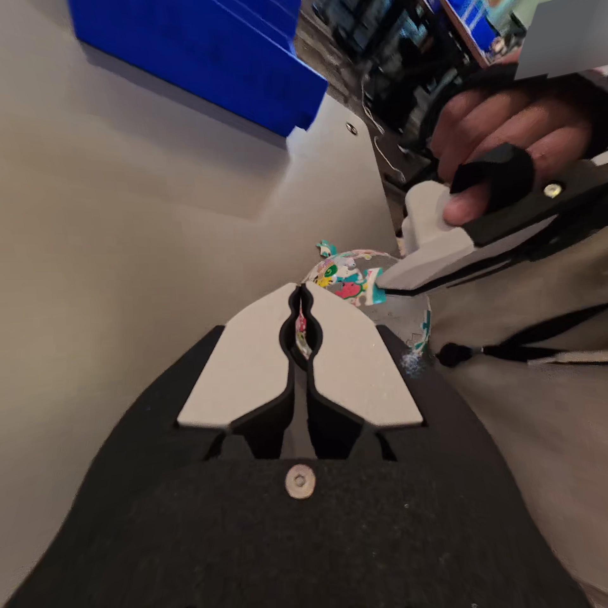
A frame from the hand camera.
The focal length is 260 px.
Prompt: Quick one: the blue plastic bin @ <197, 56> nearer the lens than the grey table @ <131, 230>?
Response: No.

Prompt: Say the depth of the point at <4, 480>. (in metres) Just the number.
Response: 0.142

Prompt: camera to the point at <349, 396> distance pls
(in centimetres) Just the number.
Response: 6.9

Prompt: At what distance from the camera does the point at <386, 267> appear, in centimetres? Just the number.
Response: 18.6

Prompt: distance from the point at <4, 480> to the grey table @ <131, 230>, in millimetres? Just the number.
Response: 187

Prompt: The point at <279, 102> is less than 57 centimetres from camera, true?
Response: Yes.

